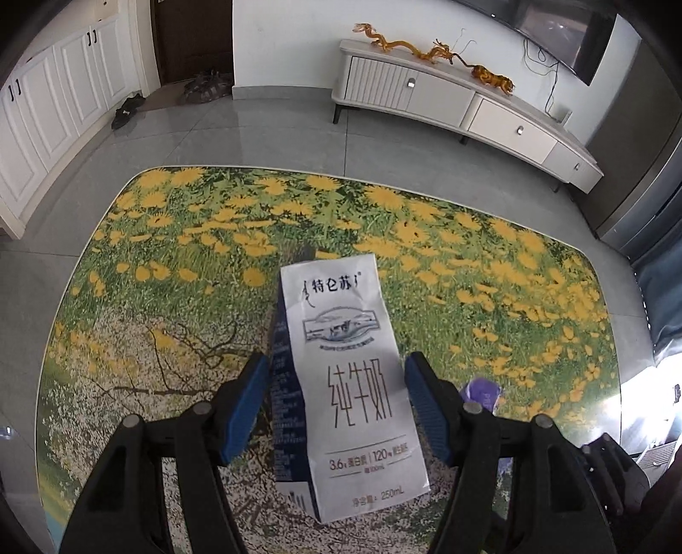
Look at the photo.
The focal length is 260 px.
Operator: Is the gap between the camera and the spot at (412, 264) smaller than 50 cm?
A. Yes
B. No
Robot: A
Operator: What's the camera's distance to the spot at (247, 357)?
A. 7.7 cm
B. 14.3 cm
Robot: B
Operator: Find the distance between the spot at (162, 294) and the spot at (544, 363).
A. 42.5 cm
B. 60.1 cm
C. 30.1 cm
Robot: C
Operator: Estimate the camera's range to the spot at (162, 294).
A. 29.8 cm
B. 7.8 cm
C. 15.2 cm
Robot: C
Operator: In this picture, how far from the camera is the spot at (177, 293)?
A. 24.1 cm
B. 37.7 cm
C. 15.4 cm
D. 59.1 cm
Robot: C
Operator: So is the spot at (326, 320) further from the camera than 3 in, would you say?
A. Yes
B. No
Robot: A
